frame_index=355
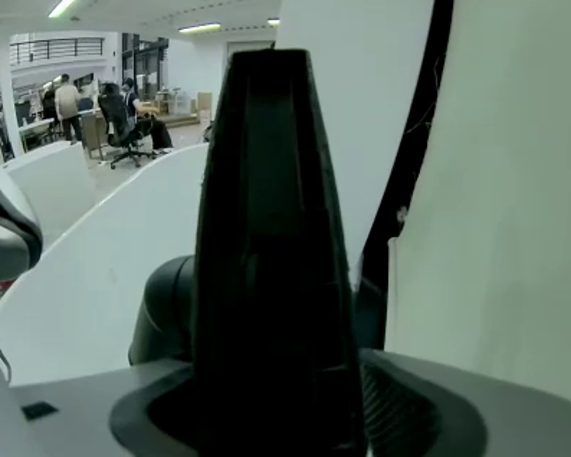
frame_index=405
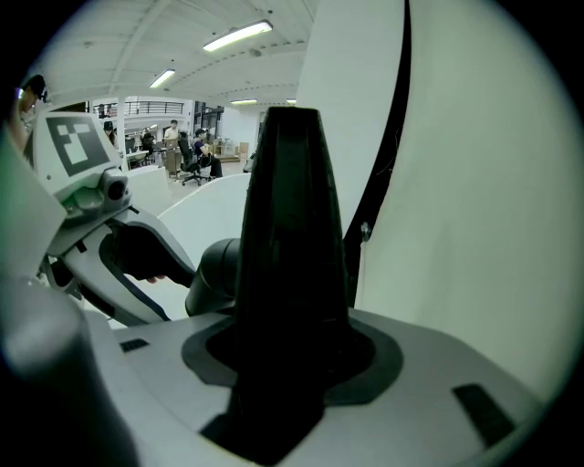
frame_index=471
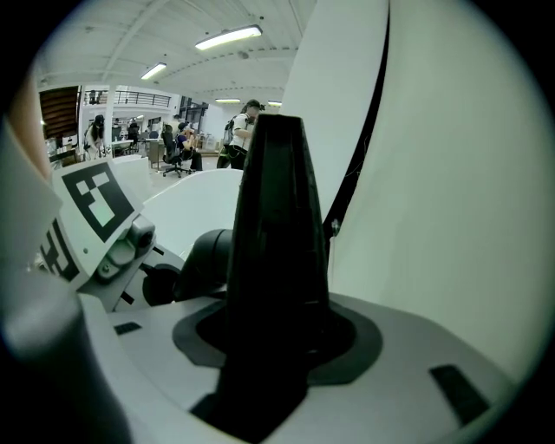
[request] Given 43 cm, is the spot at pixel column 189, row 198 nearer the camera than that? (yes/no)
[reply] No.
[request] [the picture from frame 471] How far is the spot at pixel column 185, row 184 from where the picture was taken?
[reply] ~79 cm.
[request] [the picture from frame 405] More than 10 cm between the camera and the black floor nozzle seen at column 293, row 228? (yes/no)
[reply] No.
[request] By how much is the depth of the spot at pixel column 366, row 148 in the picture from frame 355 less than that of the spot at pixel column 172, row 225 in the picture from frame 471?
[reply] 43 cm.
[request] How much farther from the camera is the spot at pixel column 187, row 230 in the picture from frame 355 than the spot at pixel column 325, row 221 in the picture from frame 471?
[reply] 69 cm.
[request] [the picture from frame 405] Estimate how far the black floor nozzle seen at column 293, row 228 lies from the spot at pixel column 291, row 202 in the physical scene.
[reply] ~2 cm.
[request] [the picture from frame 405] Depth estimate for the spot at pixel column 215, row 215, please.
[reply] ~94 cm.
